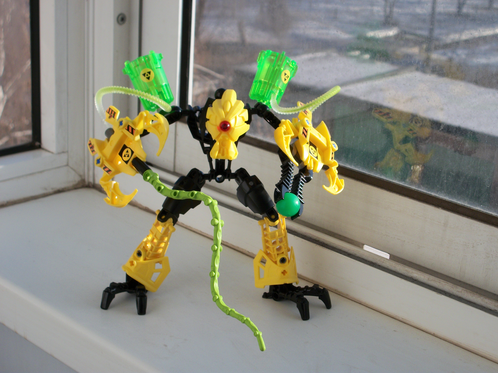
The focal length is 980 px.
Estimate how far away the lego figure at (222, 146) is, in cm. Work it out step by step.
Endpoints: (100, 182), (343, 182)
Actual size: about 17.6 cm
Size in the image = 343 - 100 = 243 px
Depth = focal length * actual size / size in the image = 980 * 17.6 / 243 = 71.0 cm
